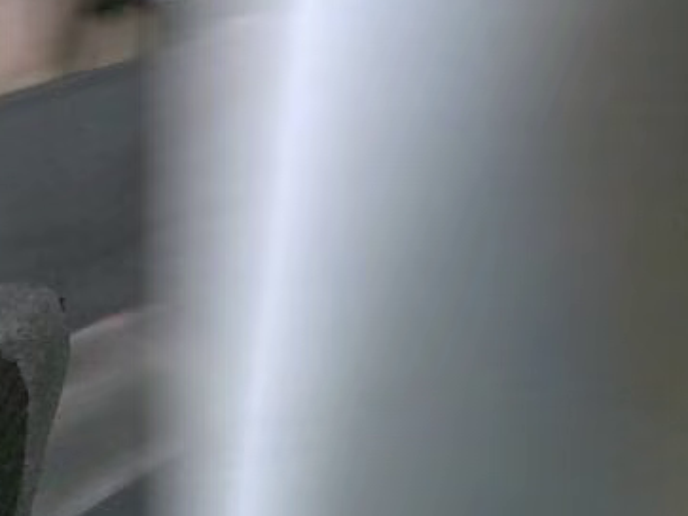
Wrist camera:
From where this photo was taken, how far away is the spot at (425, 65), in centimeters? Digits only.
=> 6.1
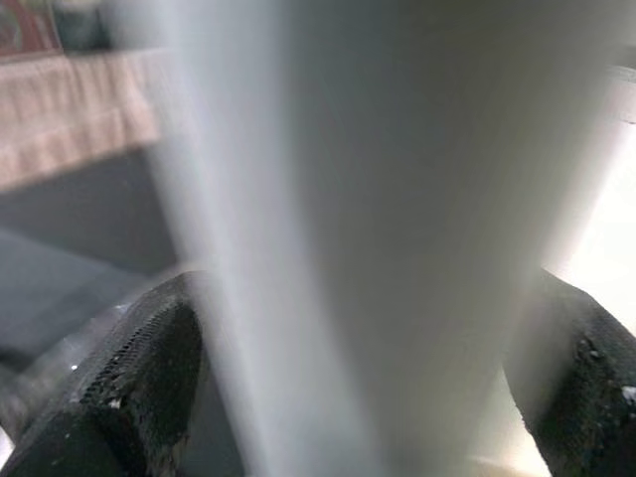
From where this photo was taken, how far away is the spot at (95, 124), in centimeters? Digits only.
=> 83.3
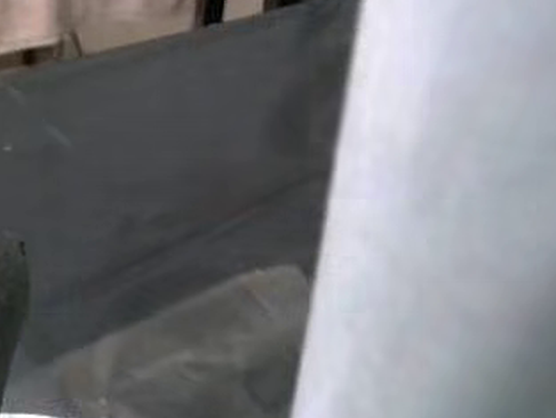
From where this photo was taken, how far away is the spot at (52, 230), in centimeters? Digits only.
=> 31.2
